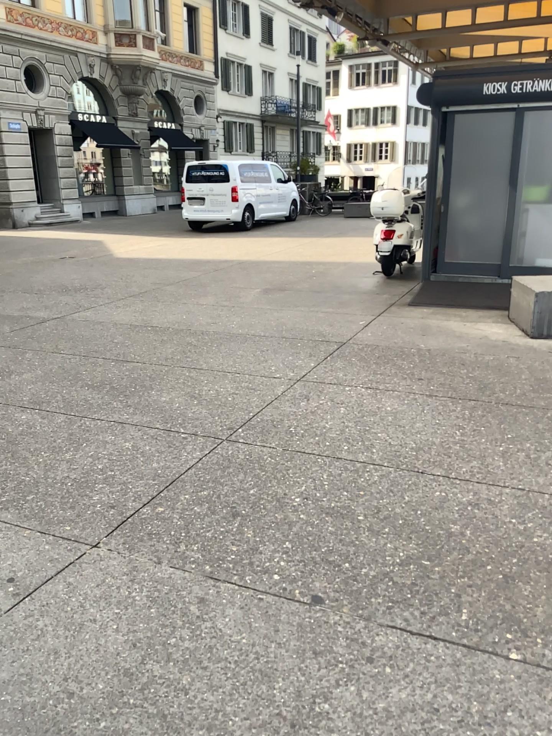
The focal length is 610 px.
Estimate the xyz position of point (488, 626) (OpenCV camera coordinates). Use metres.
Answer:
(0.70, 0.87, 1.98)

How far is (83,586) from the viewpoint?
7.29 feet

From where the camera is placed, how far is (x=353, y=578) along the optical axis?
2.24 meters

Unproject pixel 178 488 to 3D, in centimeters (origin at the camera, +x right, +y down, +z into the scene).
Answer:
(-46, 62, 292)

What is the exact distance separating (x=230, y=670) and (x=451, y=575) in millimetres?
892

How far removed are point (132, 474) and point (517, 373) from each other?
281 centimetres

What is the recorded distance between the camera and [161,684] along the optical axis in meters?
1.78

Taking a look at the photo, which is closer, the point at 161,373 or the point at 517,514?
the point at 517,514

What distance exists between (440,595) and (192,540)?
39.1 inches

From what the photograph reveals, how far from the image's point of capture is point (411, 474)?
2977 millimetres

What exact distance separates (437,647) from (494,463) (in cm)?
135

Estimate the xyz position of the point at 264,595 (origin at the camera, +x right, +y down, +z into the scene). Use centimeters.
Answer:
(-4, 84, 217)

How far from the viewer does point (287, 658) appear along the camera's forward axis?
188 centimetres

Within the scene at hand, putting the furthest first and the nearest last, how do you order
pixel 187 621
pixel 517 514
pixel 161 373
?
pixel 161 373
pixel 517 514
pixel 187 621

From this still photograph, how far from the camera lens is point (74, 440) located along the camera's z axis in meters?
3.50

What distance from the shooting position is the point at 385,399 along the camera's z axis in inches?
155

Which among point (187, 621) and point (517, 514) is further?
point (517, 514)

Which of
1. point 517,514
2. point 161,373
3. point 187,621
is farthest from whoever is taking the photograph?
point 161,373

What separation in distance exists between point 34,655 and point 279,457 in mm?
1575

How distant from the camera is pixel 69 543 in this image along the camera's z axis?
2.50 metres

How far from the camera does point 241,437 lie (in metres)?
3.46

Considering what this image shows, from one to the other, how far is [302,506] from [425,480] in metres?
0.63
